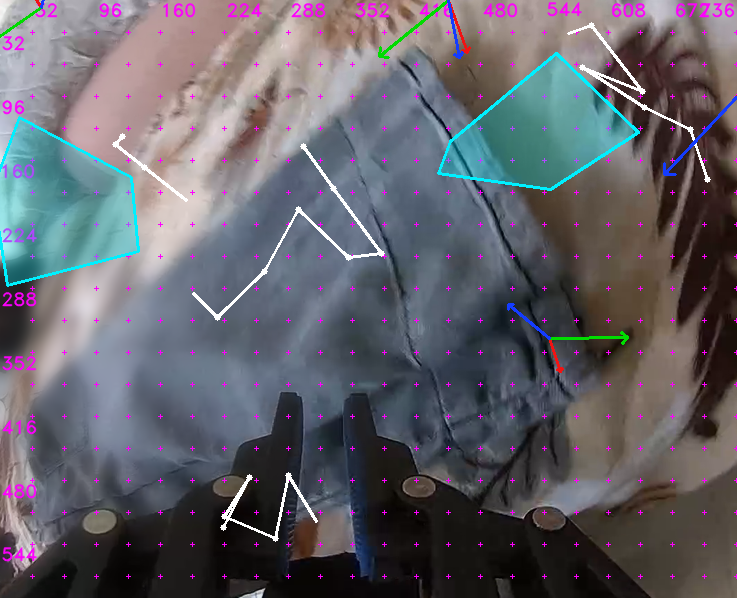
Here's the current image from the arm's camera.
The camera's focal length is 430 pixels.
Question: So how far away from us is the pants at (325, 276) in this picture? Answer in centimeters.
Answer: 19.9 cm or so.

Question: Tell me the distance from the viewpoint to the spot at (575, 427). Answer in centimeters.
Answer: Maybe 13.1 cm.

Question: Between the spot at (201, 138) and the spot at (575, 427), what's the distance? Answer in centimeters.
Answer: Around 46.7 cm, point to point.

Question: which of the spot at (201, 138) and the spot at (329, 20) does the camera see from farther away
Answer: Probably the spot at (201, 138).

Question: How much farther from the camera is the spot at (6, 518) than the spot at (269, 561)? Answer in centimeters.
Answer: The spot at (6, 518) sits 49.1 cm further back.

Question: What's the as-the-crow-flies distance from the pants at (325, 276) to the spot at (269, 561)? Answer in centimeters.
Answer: Just about 14.6 cm.

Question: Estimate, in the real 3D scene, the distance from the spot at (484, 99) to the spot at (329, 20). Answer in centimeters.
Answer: ~24.2 cm

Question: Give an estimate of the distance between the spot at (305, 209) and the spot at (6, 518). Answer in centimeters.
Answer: Close to 94.3 cm.

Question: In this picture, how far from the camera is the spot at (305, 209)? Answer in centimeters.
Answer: 22.3 cm, roughly.

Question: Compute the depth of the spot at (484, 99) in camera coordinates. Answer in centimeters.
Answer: That's 19.0 cm.

